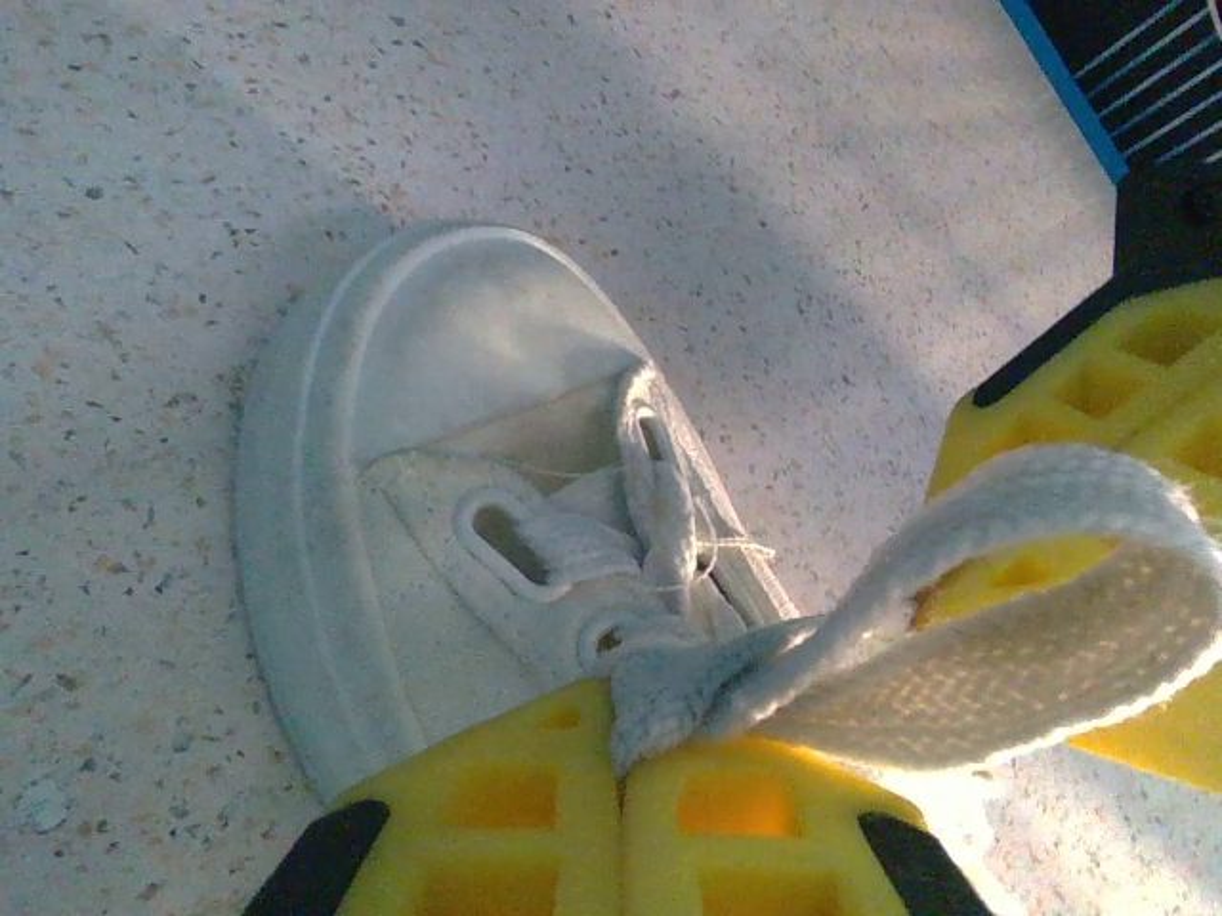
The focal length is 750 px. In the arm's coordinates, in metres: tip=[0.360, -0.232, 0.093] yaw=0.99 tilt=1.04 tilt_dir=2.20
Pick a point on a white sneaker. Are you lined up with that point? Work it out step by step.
White sneaker: pixel (482, 487)
Going straight down, the gripper lands at: (621, 729)
Offset right in the picture ≈ -0.011 m
Offset up in the picture ≈ 0.042 m
Picture right, in the arm's axes = (cos(yaw), sin(yaw)) = (cos(0.99), sin(0.99)) = (0.549, 0.836)
Picture up, in the arm's axes = (-sin(yaw), cos(yaw)) = (-0.836, 0.549)
Move = offset right · picture right + offset up · picture up = -0.011 · (0.549, 0.836) + 0.042 · (-0.836, 0.549) = (-0.041, 0.014) m
Target = tip + move = (0.360, -0.232) + (-0.041, 0.014) = (0.319, -0.218) m
Length of the move = √((-0.041)² + 0.014²) = 0.043 m
Lined up (within 0.02 m)? 0.043 ≥ 0.02, so no
